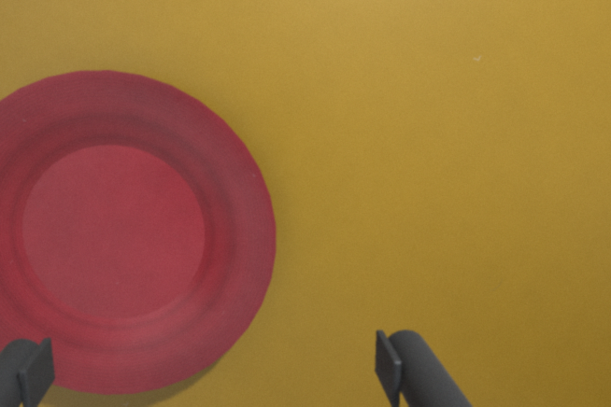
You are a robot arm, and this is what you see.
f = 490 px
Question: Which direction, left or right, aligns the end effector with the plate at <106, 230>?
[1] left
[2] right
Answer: 1

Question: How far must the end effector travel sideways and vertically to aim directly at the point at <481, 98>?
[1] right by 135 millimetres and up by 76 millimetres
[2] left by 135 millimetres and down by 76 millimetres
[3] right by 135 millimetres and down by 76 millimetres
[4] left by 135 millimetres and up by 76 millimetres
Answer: 1

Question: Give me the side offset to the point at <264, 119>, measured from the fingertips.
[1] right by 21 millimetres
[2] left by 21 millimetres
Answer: 1

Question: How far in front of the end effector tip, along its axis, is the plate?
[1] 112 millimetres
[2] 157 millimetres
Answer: 1

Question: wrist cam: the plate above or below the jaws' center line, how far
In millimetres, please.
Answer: up by 7 millimetres

